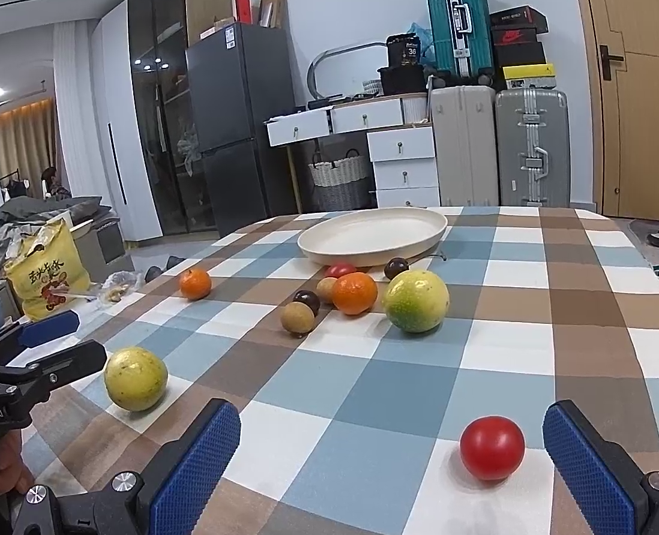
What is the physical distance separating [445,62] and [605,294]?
1978 millimetres

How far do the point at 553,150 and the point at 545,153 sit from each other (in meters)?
0.05

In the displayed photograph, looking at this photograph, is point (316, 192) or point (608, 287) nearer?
point (608, 287)

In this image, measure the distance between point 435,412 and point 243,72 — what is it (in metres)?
2.67

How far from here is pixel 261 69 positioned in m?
2.43

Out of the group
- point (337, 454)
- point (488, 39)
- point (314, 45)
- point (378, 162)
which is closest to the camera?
point (337, 454)

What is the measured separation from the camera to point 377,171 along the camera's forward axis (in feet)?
7.45

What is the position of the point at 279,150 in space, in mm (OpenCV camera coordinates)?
(-394, -887, 2688)

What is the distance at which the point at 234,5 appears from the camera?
2.40 m

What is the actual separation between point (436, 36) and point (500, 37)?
385 mm

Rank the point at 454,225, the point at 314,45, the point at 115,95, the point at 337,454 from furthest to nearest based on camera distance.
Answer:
the point at 115,95, the point at 314,45, the point at 454,225, the point at 337,454

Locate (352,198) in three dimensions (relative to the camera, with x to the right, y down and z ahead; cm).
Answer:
(15.1, -47.2, 250.1)

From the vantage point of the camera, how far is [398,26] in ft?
7.04

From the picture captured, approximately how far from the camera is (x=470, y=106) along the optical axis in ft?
6.00

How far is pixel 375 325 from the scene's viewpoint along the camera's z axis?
0.35 metres

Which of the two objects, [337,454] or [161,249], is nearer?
[337,454]

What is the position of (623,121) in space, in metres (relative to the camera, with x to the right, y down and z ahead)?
(1.908, -1.069, 1.752)

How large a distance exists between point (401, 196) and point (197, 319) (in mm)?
1993

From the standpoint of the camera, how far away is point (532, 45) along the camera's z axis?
5.237 ft

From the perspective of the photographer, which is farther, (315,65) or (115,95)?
(115,95)

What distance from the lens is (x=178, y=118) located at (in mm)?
3023

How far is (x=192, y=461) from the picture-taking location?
0.08 m

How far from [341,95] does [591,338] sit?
2.62m
